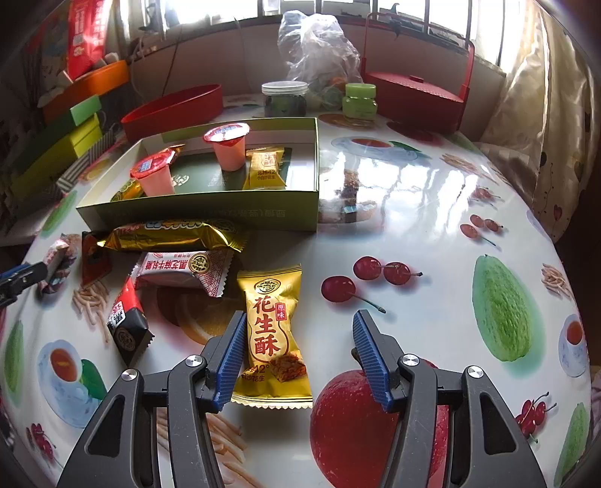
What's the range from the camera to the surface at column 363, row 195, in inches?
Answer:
7.6 inches
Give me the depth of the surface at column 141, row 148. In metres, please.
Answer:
0.240 metres
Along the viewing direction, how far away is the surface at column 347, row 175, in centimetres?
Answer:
21.3 centimetres
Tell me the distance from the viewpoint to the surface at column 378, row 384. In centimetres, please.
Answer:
7.2 centimetres
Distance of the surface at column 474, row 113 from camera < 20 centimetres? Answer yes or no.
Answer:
No
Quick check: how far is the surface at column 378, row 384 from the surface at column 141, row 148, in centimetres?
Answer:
35.9 centimetres
